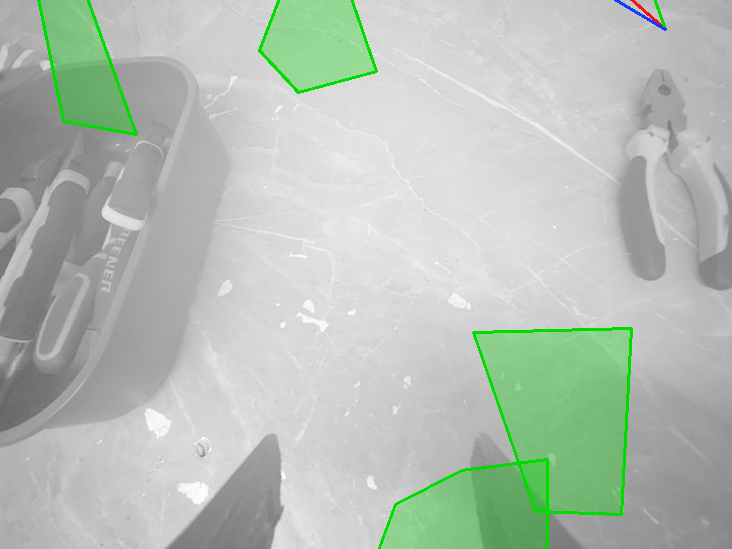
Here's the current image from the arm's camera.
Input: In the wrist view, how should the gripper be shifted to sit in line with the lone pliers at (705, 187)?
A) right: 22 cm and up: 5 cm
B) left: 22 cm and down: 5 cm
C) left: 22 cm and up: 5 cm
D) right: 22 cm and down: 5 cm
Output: A) right: 22 cm and up: 5 cm
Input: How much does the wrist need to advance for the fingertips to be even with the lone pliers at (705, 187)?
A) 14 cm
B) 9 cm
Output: A) 14 cm
